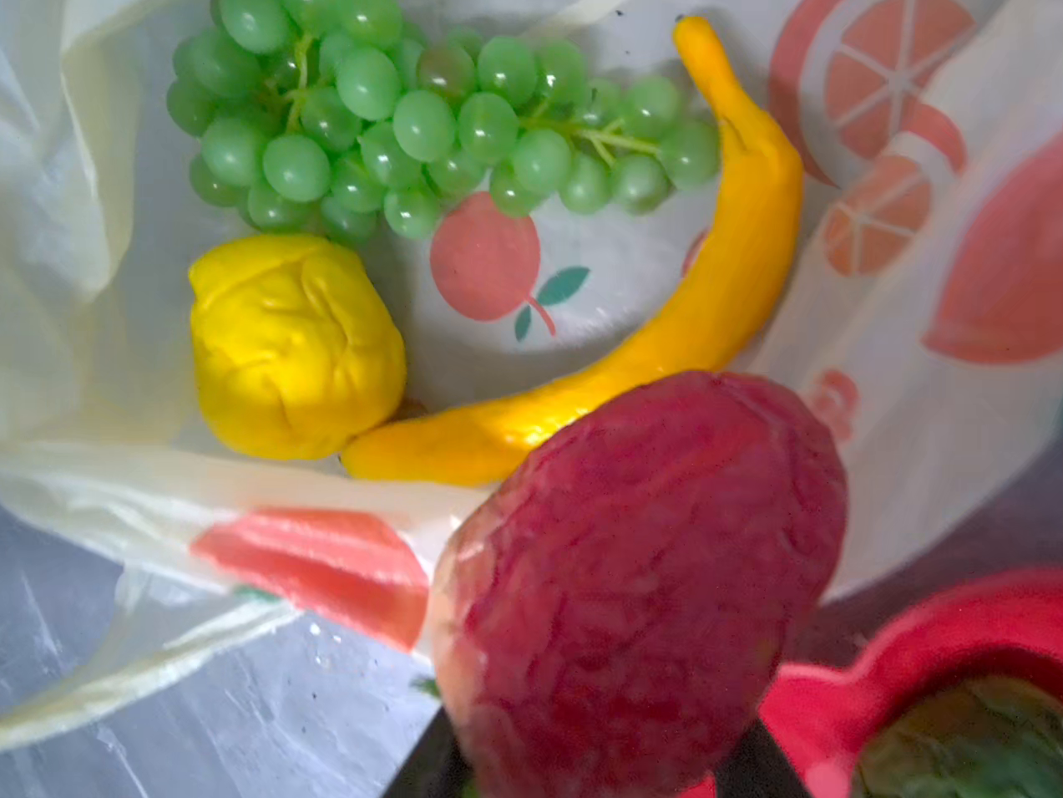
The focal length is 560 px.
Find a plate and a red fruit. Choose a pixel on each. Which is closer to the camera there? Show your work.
Plate: at (1053, 607), depth ≈ 13.4 cm
Red fruit: at (640, 603), depth ≈ 6.9 cm
Comparison: 6.9 < 13.4
Closer: red fruit
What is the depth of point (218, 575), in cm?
14.7
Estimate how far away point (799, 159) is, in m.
0.159
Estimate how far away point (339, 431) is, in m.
0.179
